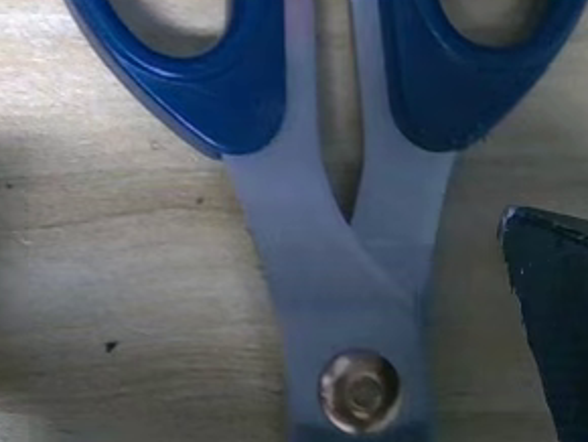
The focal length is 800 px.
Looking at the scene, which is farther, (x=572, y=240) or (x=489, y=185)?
(x=489, y=185)

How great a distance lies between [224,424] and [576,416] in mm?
42

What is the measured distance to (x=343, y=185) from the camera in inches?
4.32

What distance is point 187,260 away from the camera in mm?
107

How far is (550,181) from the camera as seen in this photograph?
0.385ft

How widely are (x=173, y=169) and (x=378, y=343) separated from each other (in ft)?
0.115

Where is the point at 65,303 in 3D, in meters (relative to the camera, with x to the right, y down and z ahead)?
(-0.030, 0.011, 0.104)

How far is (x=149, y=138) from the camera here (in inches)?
4.27

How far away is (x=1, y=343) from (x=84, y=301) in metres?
0.012

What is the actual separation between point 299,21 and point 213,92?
16 mm

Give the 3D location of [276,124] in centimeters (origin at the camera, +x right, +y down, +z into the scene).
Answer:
(-0.2, -1.3, 10.4)

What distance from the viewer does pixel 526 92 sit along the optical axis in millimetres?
111

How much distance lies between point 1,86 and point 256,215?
4.0 centimetres

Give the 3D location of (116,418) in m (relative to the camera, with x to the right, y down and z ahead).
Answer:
(-0.023, 0.026, 0.104)

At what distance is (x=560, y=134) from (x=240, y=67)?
4.7 cm

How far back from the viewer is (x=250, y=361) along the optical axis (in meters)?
0.107

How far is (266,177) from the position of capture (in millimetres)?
104

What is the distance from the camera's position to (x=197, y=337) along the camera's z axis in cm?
10.6

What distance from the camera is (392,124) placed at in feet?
0.355
